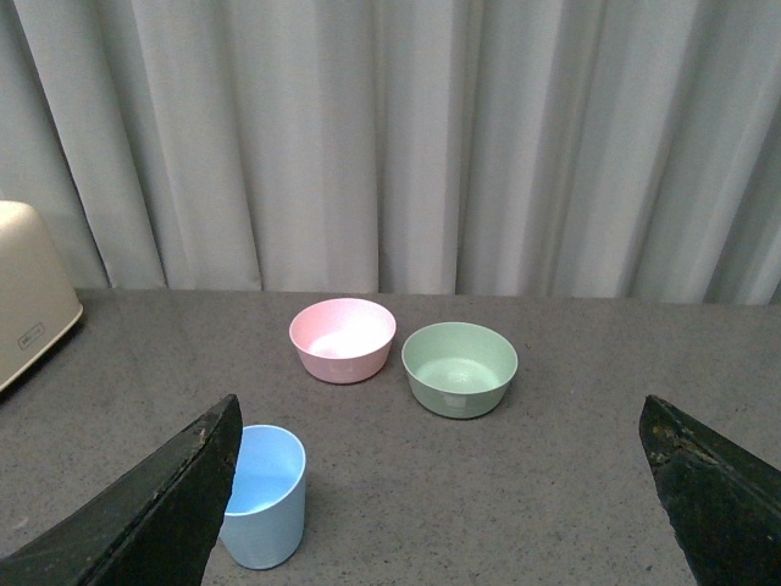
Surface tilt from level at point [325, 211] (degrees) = 87
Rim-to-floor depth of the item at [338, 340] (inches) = 1.7
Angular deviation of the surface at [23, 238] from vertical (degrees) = 4
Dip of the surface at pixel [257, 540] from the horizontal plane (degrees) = 83
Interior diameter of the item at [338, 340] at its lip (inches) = 4.4
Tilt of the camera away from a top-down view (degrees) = 60
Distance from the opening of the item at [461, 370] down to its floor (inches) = 1.6
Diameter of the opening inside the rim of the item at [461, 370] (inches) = 4.4
